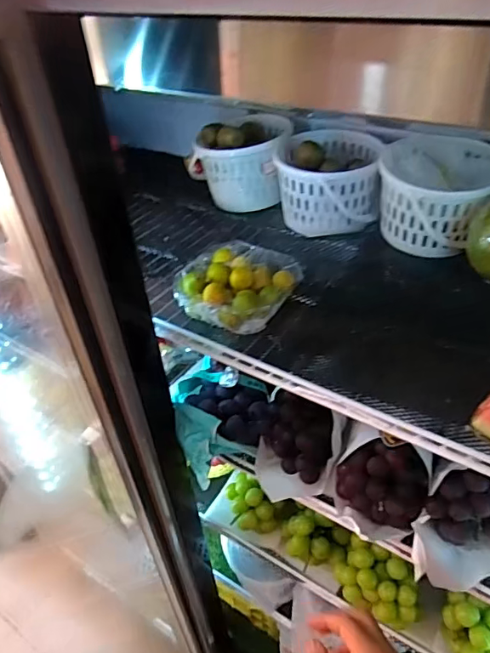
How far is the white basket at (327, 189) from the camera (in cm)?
84.3
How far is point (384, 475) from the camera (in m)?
0.587
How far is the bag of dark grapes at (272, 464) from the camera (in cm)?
68.9
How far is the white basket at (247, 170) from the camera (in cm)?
92.3
